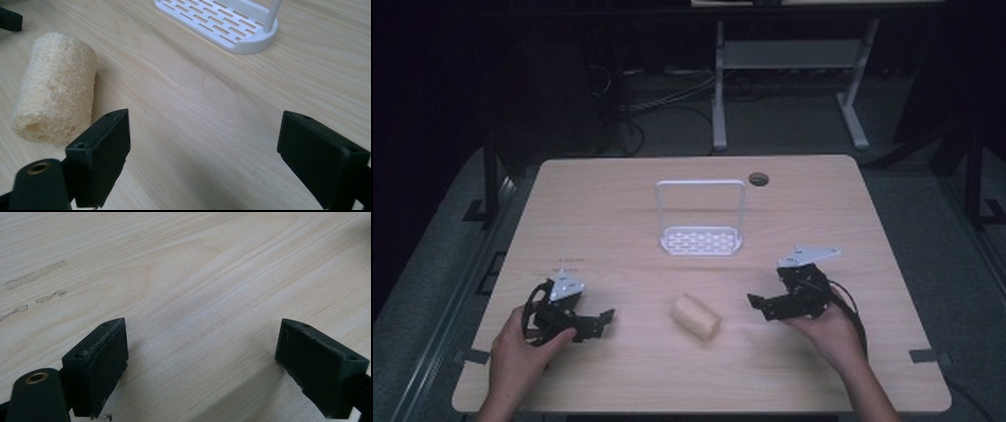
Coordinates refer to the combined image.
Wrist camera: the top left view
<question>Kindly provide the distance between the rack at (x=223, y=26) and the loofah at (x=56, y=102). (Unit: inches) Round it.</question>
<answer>I get 7 in.</answer>
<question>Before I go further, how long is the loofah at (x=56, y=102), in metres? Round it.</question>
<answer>Somewhere around 0.09 m.</answer>
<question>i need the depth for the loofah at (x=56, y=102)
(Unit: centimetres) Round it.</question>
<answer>13 cm or so.</answer>
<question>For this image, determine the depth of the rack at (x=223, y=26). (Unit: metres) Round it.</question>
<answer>Maybe 0.22 m.</answer>
